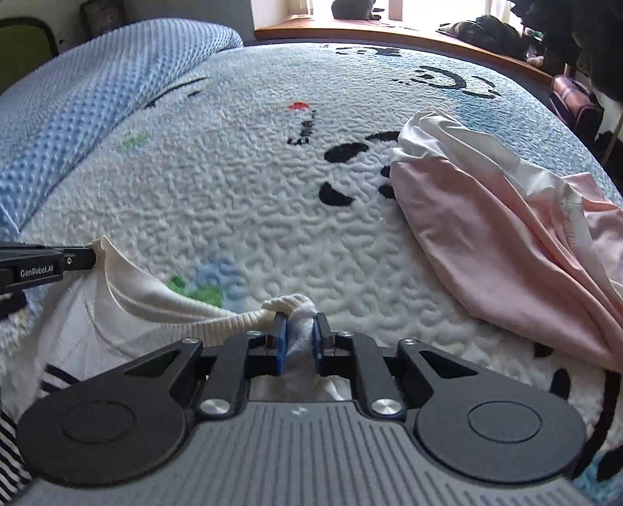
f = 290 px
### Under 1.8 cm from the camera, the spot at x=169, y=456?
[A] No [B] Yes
[A] No

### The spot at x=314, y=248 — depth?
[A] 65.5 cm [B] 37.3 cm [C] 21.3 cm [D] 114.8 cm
[C] 21.3 cm

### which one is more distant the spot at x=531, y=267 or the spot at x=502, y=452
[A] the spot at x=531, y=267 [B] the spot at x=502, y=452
[A] the spot at x=531, y=267

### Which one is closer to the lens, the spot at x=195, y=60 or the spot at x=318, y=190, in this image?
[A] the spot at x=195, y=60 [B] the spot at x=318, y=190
[B] the spot at x=318, y=190

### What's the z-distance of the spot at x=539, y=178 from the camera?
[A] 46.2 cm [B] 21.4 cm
[B] 21.4 cm

